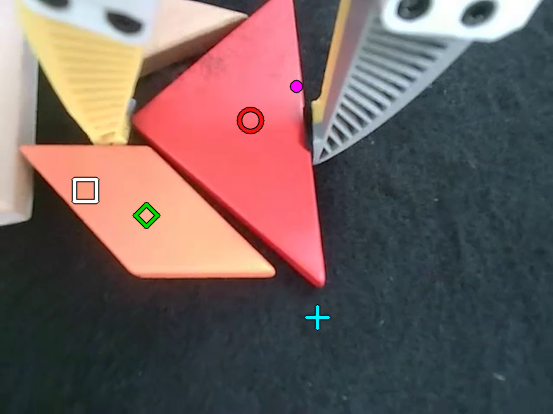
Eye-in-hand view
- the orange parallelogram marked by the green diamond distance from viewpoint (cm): 9.9
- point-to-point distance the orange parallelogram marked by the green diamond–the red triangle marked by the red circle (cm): 3.6
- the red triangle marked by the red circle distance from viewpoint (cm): 10.5
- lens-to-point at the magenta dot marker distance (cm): 11.0
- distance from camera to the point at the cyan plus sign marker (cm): 9.5
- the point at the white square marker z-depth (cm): 10.0
